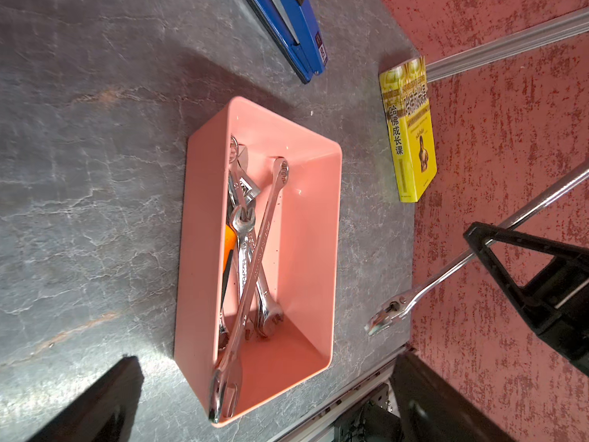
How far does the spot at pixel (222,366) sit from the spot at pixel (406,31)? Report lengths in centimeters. 77.5
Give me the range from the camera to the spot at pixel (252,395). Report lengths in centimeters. 22.9
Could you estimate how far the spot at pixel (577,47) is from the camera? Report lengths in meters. 0.621
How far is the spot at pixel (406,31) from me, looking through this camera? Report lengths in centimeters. 66.1
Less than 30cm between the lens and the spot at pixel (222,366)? yep
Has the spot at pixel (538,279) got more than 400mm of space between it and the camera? nope
